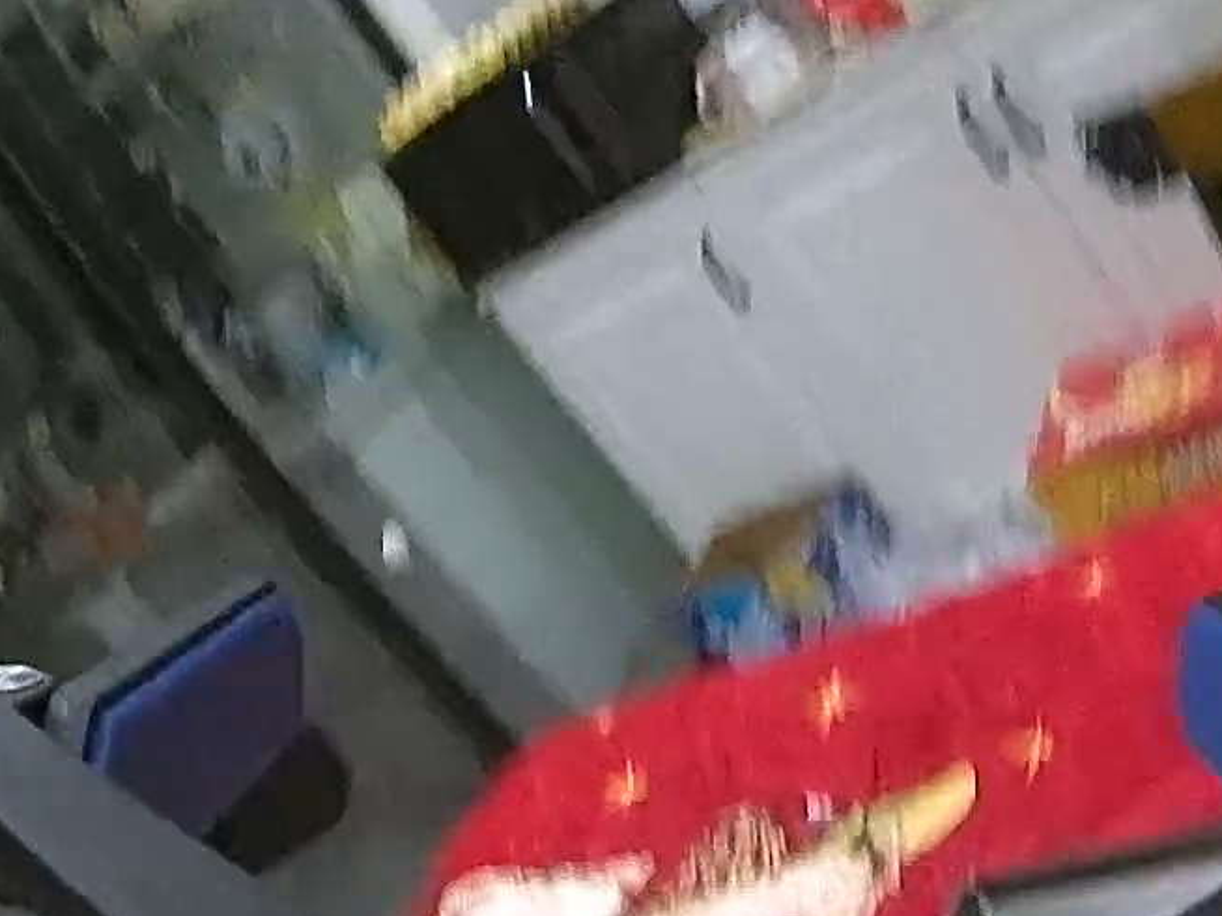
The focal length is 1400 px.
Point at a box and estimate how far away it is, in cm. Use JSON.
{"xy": [774, 576], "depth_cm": 210.3}
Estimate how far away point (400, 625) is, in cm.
200.2
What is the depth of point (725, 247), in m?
2.05
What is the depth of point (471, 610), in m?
2.16
